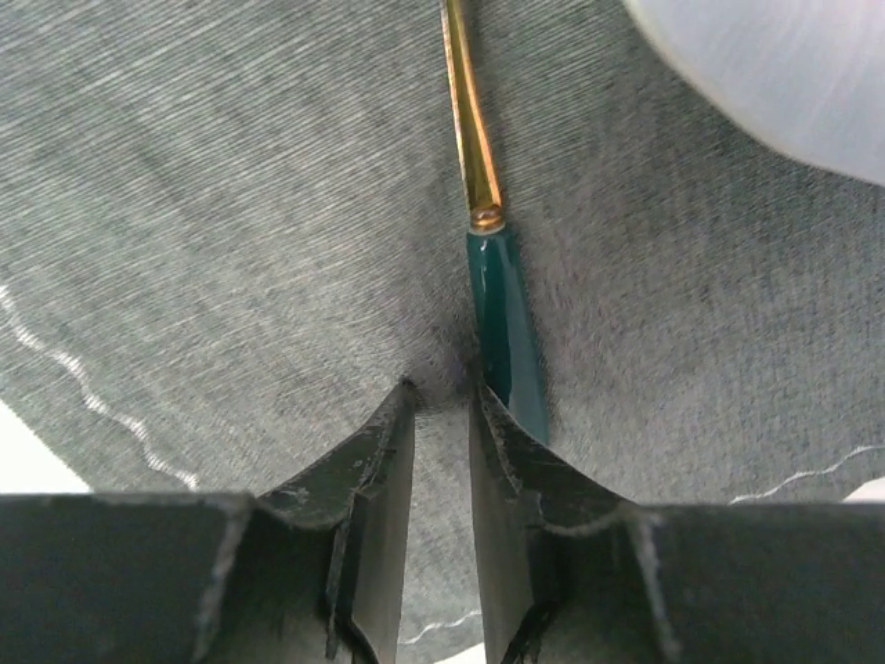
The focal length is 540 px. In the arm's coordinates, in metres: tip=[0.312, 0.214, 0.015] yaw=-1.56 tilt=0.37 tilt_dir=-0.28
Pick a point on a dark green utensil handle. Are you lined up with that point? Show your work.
Dark green utensil handle: pixel (508, 346)
Where the gripper would land: (437, 379)
Gap right in the picture ~ 0.019 m
Gap up in the picture ~ 0.013 m
Picture right, in the arm's axes = (cos(yaw), sin(yaw)) = (cos(-1.56), sin(-1.56)) = (0.011, -1.000)
Picture up, in the arm's axes = (-sin(yaw), cos(yaw)) = (1.000, 0.011)
Move = gap right * picture right + gap up * picture up = 0.019 * (0.011, -1.000) + 0.013 * (1.000, 0.011) = (0.013, -0.019) m
New position = tip + move = (0.312, 0.214) + (0.013, -0.019) = (0.325, 0.195) m
Distance to move = sqrt(0.013**2 + (-0.019)**2) = 0.023 m
Lined up (within 0.02 m)? 0.023 >= 0.02, so no
